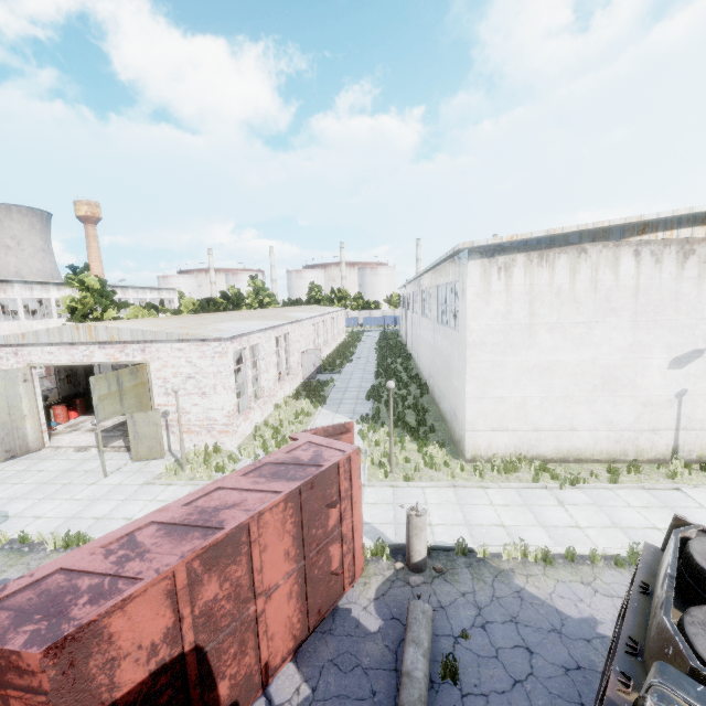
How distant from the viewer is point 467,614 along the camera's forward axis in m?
7.11

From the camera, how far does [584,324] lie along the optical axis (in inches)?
491

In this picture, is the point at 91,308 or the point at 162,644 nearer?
the point at 162,644

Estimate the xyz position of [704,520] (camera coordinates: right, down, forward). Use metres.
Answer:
(9.70, 4.61, 9.74)

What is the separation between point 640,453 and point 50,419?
28.7 m

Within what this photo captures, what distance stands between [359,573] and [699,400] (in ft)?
44.0

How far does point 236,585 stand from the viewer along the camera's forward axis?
5.27 m

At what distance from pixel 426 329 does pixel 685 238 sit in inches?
567

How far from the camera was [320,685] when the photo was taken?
19.4 ft

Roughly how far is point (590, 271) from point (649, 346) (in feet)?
11.2

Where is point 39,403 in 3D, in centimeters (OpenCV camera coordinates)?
(-1441, 230, 1620)

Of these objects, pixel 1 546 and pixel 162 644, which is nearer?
pixel 162 644

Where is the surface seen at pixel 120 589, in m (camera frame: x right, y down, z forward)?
(-2.70, 2.75, 4.10)

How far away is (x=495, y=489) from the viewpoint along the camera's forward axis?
11680 millimetres

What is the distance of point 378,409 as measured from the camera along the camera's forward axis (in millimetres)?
19750

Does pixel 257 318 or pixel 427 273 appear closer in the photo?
pixel 427 273

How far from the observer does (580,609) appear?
23.4 ft

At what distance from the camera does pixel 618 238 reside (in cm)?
1197

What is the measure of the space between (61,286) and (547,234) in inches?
2159

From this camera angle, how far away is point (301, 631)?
657cm

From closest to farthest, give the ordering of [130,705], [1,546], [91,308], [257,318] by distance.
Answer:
[130,705] < [1,546] < [257,318] < [91,308]

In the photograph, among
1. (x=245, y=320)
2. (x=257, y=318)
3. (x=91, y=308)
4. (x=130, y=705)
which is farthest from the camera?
(x=91, y=308)

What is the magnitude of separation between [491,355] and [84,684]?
12.6m
